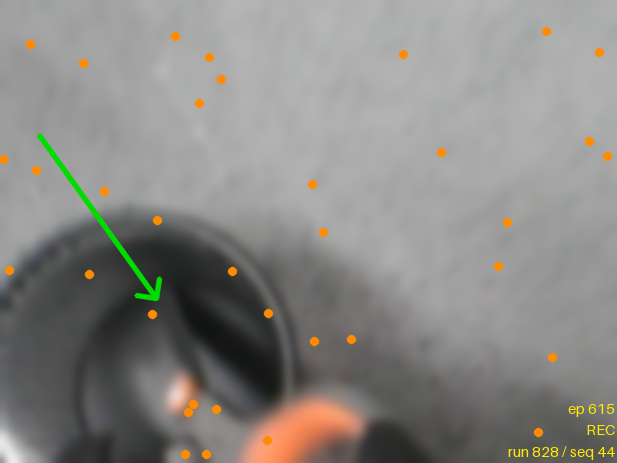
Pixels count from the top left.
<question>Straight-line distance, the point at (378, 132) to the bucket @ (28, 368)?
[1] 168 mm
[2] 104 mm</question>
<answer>[1]</answer>
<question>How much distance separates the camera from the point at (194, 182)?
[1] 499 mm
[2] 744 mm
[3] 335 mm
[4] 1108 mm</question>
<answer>[3]</answer>
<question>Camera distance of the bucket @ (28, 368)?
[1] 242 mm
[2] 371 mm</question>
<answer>[1]</answer>
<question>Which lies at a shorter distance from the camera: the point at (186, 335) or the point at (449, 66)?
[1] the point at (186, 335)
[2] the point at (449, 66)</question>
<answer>[1]</answer>
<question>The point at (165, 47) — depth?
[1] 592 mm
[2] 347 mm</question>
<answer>[2]</answer>
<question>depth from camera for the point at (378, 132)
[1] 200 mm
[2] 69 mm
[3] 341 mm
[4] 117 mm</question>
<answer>[3]</answer>
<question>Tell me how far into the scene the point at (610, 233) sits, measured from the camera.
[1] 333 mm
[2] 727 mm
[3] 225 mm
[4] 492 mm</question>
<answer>[1]</answer>
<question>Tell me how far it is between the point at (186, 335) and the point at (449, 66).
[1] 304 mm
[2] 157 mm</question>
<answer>[2]</answer>
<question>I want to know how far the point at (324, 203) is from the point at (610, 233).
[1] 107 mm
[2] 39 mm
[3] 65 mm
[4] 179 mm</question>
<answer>[1]</answer>
